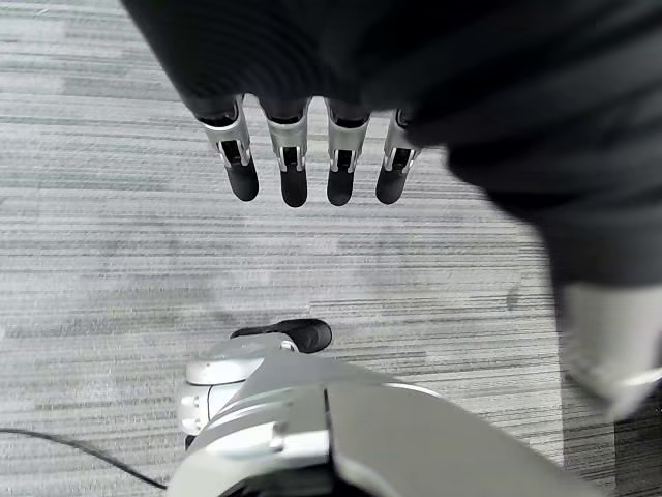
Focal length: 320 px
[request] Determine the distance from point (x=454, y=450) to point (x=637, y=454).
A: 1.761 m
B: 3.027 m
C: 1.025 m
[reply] C: 1.025 m
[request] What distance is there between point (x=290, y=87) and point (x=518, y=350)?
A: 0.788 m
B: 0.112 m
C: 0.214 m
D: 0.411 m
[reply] A: 0.788 m
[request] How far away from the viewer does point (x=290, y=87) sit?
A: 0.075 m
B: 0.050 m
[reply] A: 0.075 m
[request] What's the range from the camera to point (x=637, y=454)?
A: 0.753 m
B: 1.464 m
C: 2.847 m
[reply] A: 0.753 m
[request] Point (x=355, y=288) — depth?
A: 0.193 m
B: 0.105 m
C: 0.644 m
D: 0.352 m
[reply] C: 0.644 m
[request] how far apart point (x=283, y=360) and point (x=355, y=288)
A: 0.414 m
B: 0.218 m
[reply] A: 0.414 m
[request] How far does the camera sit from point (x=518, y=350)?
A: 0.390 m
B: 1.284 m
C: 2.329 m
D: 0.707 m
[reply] D: 0.707 m
